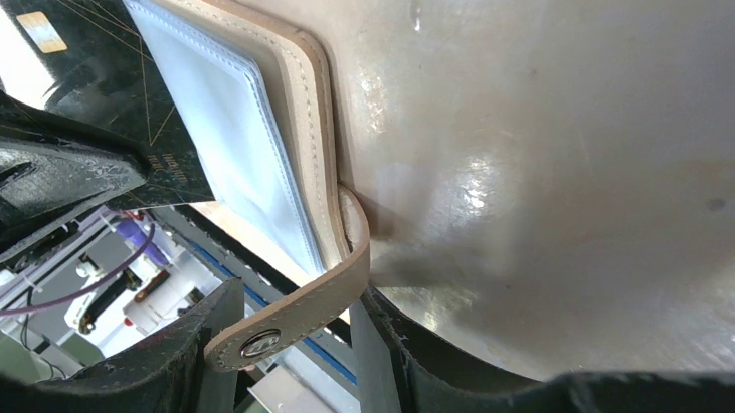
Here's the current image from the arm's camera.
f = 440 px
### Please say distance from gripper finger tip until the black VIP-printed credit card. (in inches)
4.6 inches

